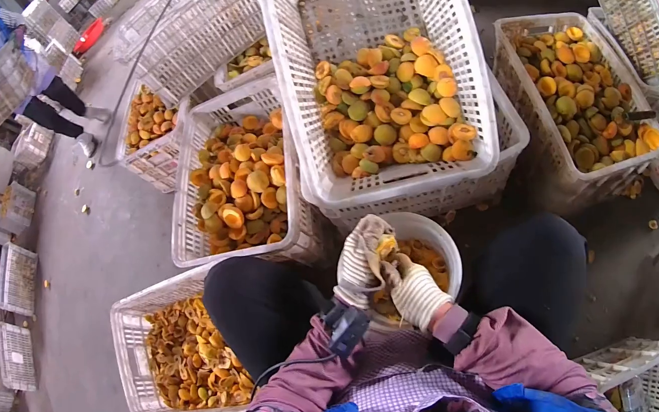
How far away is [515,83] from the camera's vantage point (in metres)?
0.67

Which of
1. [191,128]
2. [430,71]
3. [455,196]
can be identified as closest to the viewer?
[430,71]

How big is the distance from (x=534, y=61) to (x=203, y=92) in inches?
46.21

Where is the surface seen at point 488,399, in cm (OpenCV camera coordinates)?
(20.9, 26.7, 31.6)

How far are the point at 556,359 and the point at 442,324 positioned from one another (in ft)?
0.57

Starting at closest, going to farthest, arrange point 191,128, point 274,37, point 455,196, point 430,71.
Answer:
point 274,37
point 430,71
point 455,196
point 191,128

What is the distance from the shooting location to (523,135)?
0.55 meters

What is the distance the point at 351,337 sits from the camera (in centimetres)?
37.5

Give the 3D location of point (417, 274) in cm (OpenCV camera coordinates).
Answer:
(12.4, 9.8, 41.8)

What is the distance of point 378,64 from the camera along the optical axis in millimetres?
655

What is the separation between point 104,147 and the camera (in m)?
1.58

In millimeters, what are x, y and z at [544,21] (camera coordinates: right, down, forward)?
(625, -520, 612)

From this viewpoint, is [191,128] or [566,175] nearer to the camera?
[566,175]

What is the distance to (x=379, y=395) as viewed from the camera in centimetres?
36.0

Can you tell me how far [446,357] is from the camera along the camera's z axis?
41.2 centimetres

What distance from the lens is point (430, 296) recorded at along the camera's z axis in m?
0.40

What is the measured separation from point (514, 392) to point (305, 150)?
0.50 m

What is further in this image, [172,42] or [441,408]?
[172,42]

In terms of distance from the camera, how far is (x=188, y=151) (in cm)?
86.1

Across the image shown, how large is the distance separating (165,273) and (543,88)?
4.427ft

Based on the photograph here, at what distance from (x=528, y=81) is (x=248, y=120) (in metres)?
0.82

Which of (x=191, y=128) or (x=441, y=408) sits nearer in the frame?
(x=441, y=408)

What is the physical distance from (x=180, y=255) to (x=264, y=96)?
529 millimetres
